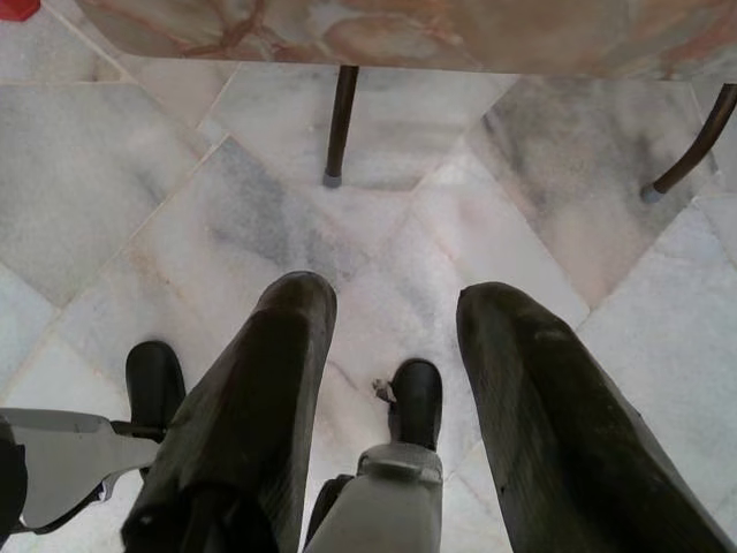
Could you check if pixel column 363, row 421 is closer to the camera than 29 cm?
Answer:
No
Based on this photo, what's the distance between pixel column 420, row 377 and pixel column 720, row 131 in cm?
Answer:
47.3 cm
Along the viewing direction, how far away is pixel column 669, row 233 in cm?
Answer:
67.3 cm
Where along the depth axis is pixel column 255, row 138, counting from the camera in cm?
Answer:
66.1 cm
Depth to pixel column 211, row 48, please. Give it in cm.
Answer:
39.9 cm
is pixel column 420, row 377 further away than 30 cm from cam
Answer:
Yes
